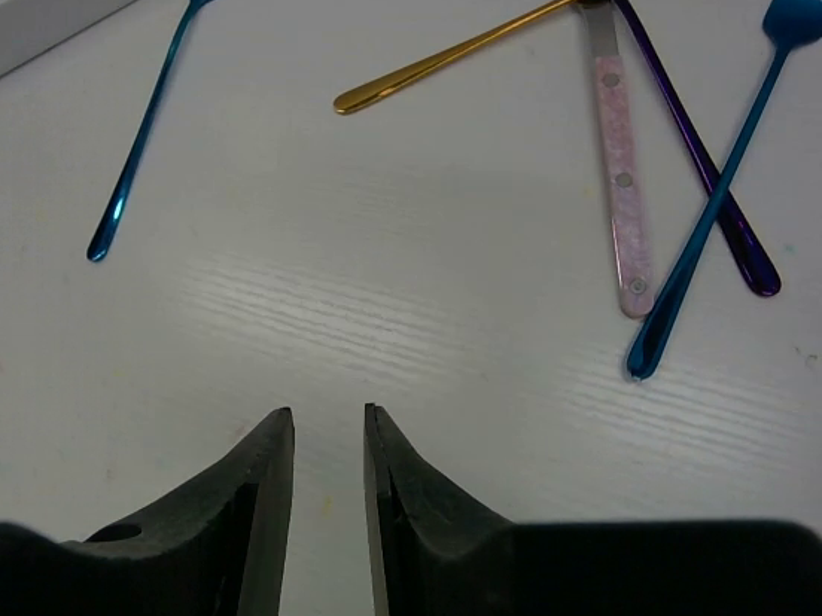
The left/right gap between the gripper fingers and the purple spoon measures 6.6 inches right.
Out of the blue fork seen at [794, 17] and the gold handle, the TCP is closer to the gold handle.
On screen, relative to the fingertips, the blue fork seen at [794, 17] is higher.
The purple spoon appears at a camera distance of 9.2 inches.
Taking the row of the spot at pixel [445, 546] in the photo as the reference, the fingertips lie above it.
